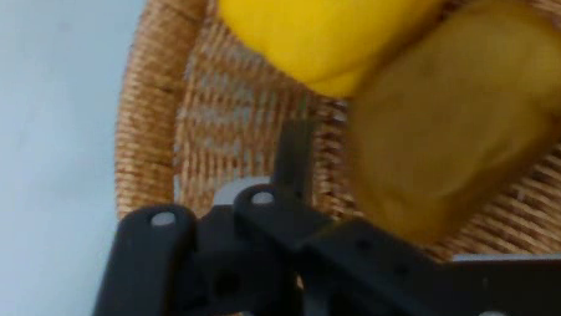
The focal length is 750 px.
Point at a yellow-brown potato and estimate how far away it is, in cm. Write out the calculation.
Location: (479, 98)
Edge pixels: (358, 202), (557, 29)
Apparent size = sqrt((557 - 358)^2 + (202 - 29)^2) = 264 px
Physical size ≈ 8.6 cm
Distance from the camera = focal length * physical size / apparent size = 750 * 8.6 / 264 = 24.4 cm
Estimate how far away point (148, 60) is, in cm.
26.1
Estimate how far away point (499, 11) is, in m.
0.243
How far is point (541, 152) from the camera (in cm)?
23.8
